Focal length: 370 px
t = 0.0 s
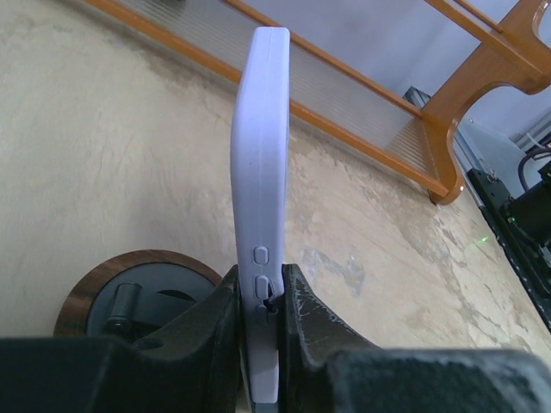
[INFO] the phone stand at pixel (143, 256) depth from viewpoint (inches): 6.6
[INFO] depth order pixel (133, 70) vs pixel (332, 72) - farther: pixel (332, 72)
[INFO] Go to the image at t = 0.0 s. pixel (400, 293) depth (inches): 11.6
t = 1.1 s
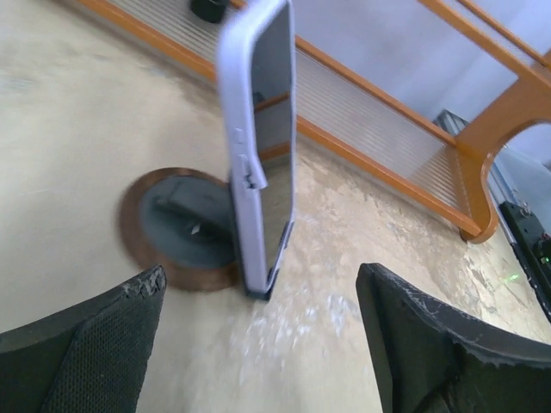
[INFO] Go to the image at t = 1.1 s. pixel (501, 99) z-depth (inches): 17.8
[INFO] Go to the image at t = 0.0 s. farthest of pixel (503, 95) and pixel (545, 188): pixel (503, 95)
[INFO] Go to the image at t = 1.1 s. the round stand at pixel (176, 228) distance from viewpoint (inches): 8.8
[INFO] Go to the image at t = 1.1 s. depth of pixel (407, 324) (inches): 4.1
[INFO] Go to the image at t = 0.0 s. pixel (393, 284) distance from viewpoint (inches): 11.7
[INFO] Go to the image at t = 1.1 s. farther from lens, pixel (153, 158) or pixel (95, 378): pixel (153, 158)
